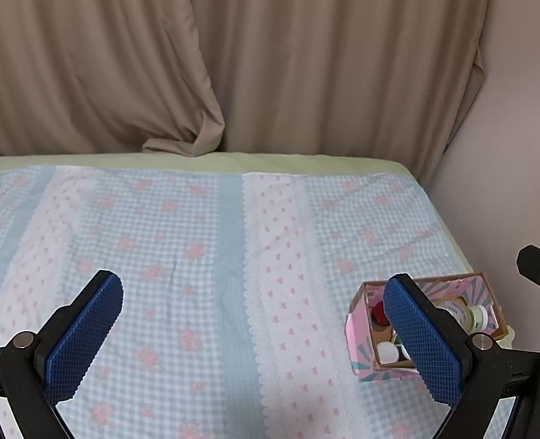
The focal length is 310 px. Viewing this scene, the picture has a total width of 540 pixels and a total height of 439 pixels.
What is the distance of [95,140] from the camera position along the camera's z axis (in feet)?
3.10

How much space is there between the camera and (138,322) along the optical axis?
1.824 feet

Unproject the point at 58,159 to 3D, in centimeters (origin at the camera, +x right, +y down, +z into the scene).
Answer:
(-71.7, -18.7, 86.6)

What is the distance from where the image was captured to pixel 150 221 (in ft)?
2.43

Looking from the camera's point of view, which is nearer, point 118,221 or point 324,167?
point 118,221

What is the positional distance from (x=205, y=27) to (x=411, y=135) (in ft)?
2.63

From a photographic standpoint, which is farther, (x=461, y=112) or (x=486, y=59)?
(x=461, y=112)

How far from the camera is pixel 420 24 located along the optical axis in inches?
30.12

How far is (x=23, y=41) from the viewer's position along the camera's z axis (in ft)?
1.97

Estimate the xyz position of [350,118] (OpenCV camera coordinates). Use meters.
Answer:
(0.283, -0.345, 1.020)

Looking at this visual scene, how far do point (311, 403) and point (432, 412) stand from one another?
0.24 metres

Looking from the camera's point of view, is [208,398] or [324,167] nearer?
[208,398]

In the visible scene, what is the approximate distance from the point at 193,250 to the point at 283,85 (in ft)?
1.87

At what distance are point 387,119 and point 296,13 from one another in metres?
0.52

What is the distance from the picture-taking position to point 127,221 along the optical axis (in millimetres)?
727

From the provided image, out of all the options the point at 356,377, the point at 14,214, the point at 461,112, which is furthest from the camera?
the point at 461,112

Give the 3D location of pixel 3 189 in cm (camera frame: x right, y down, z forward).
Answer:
(-84.7, -7.0, 72.0)

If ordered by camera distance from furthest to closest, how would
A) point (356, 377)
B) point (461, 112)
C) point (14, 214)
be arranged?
point (461, 112)
point (14, 214)
point (356, 377)

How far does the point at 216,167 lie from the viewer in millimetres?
918

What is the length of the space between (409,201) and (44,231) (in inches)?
40.95

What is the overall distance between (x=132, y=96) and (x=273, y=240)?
1.970 ft

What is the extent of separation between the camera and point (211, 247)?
71.3cm

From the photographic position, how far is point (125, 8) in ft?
2.05
